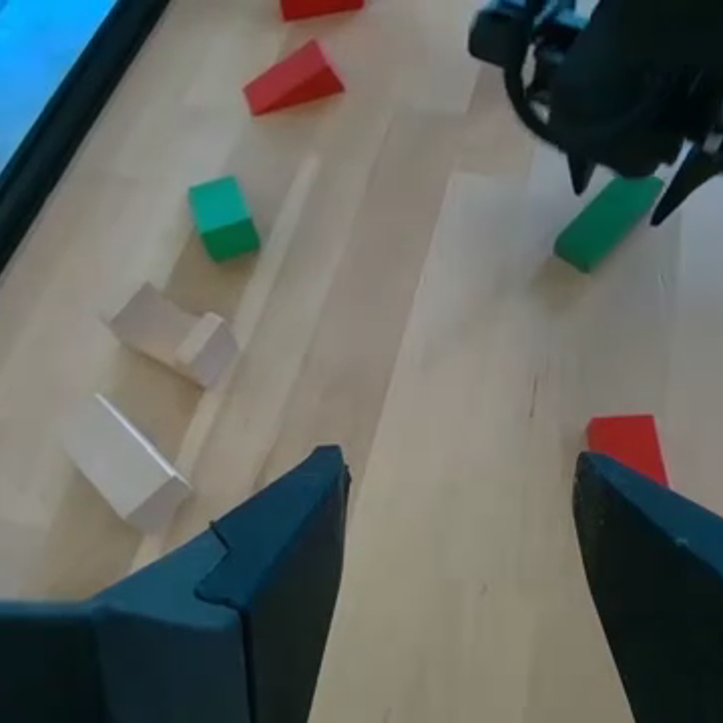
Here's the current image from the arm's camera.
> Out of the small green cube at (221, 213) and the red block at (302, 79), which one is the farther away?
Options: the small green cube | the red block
the red block
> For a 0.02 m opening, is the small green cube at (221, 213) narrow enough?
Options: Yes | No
No
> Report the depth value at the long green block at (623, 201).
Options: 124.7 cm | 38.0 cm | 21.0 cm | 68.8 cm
38.0 cm
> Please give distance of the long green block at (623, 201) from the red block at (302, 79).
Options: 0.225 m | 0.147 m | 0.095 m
0.225 m
